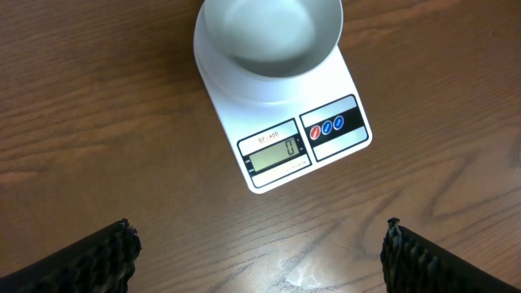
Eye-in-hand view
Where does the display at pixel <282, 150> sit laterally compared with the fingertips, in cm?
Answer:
2.2 right
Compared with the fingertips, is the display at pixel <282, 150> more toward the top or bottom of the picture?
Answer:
Top.
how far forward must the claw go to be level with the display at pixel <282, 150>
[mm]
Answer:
183
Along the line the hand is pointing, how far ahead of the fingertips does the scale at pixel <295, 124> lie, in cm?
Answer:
19.7
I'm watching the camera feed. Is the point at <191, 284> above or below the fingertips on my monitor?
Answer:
Below.
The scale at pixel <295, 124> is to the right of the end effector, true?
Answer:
Yes.
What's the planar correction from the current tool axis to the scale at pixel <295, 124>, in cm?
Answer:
3.6 right, 3.2 down
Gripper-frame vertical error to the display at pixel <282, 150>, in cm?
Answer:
5.7 down
